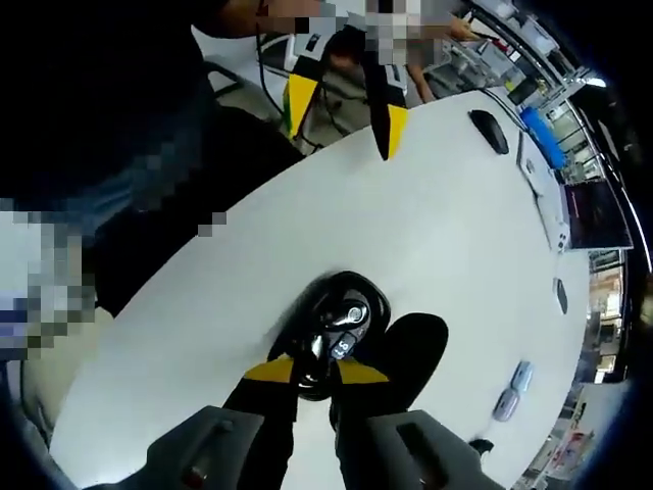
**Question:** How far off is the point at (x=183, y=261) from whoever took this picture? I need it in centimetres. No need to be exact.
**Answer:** 14 cm.

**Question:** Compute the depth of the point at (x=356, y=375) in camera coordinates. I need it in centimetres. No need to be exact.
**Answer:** 9 cm.

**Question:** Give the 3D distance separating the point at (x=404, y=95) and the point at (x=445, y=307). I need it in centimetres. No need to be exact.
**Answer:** 19 cm.

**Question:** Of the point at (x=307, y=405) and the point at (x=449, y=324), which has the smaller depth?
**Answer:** The point at (x=307, y=405).

